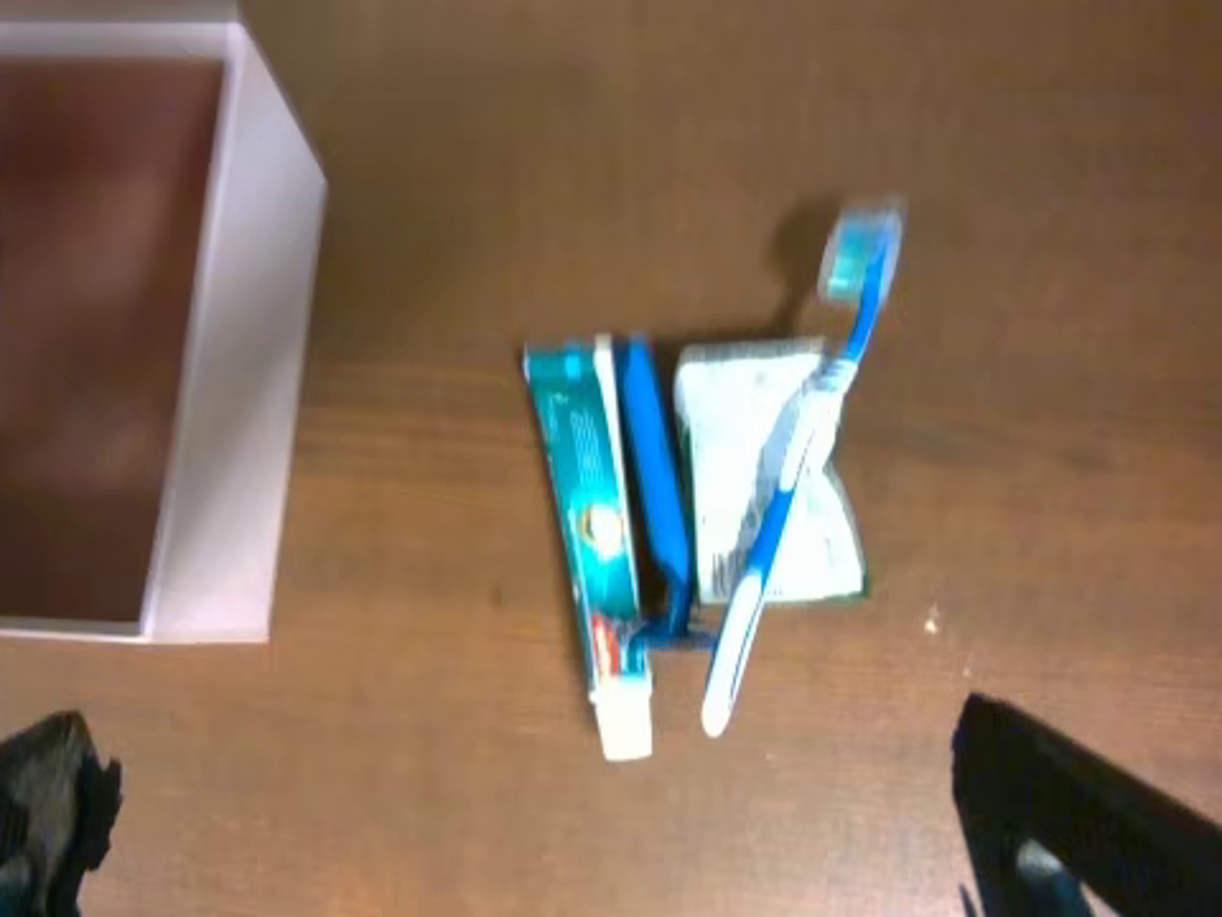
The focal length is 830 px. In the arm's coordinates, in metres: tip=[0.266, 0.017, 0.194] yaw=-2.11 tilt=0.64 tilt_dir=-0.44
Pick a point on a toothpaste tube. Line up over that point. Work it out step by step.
Toothpaste tube: pixel (566, 370)
Going straight down, the gripper lands at: (537, 672)
Error right in the picture ~ 0.012 m
Error up in the picture ~ 0.111 m
Picture right, in the arm's axes = (cos(yaw), sin(yaw)) = (cos(-2.11), sin(-2.11)) = (-0.513, -0.858)
Picture up, in the arm's axes = (-sin(yaw), cos(yaw)) = (0.858, -0.513)
Move = error right * picture right + error up * picture up = 0.012 * (-0.513, -0.858) + 0.111 * (0.858, -0.513) = (0.089, -0.067) m
New position = tip + move = (0.266, 0.017) + (0.089, -0.067) = (0.355, -0.050) m
Length of the move = sqrt(0.089**2 + (-0.067)**2) = 0.111 m
Already lined up (within 0.02 m)? 0.111 >= 0.02, so no
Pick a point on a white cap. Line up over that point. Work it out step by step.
White cap: pixel (622, 691)
Going straight down, the gripper lands at: (537, 672)
Error right in the picture ~ 0.029 m
Error up in the picture ~ -0.005 m
Picture right, in the arm's axes = (cos(yaw), sin(yaw)) = (cos(-2.11), sin(-2.11)) = (-0.513, -0.858)
Picture up, in the arm's axes = (-sin(yaw), cos(yaw)) = (0.858, -0.513)
Move = error right * picture right + error up * picture up = 0.029 * (-0.513, -0.858) + (-0.005) * (0.858, -0.513) = (-0.019, -0.022) m
New position = tip + move = (0.266, 0.017) + (-0.019, -0.022) = (0.247, -0.005) m
Length of the move = sqrt((-0.019)**2 + (-0.022)**2) = 0.029 m
Already lined up (within 0.02 m)? 0.029 >= 0.02, so no
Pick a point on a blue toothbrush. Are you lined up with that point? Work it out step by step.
Blue toothbrush: pixel (861, 255)
Going straight down, the gripper lands at: (537, 672)
Error right in the picture ~ 0.115 m
Error up in the picture ~ 0.143 m
Picture right, in the arm's axes = (cos(yaw), sin(yaw)) = (cos(-2.11), sin(-2.11)) = (-0.513, -0.858)
Picture up, in the arm's axes = (-sin(yaw), cos(yaw)) = (0.858, -0.513)
Move = error right * picture right + error up * picture up = 0.115 * (-0.513, -0.858) + 0.143 * (0.858, -0.513) = (0.064, -0.172) m
New position = tip + move = (0.266, 0.017) + (0.064, -0.172) = (0.330, -0.155) m
Length of the move = sqrt(0.064**2 + (-0.172)**2) = 0.184 m
Lined up (within 0.02 m)? 0.184 >= 0.02, so no
